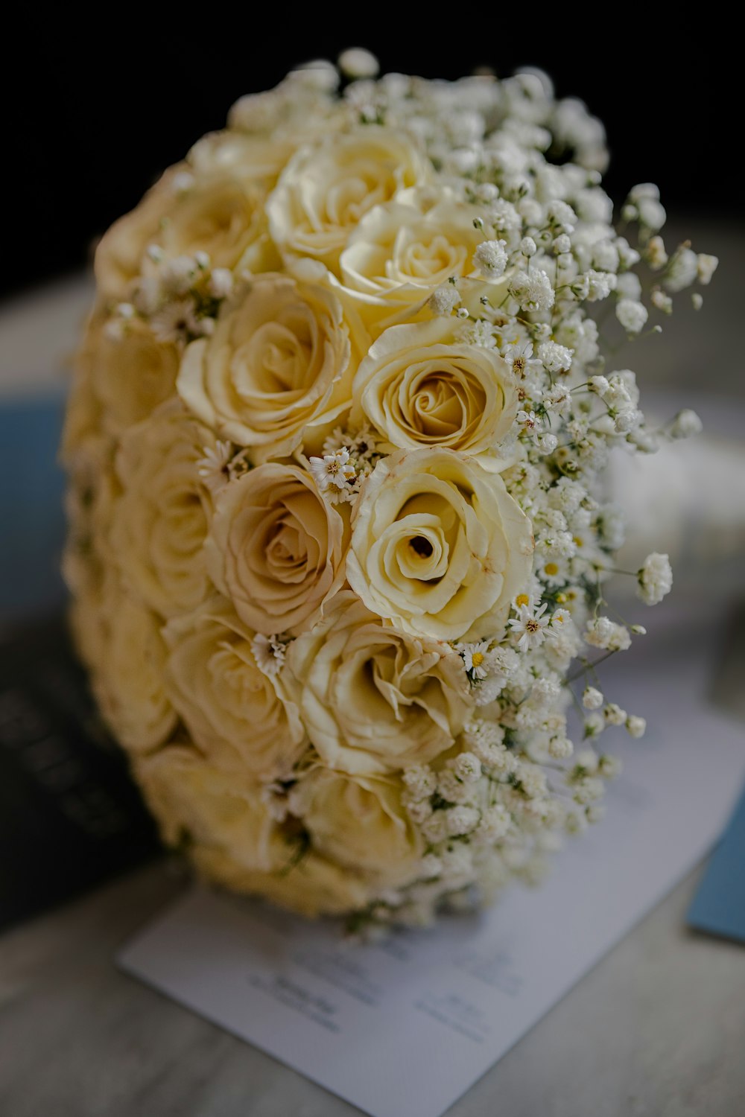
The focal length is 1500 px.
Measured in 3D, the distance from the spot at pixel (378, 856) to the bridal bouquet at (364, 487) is 105 mm.
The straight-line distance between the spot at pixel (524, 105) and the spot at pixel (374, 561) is 186 mm.
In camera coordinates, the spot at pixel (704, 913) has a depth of 470 mm.
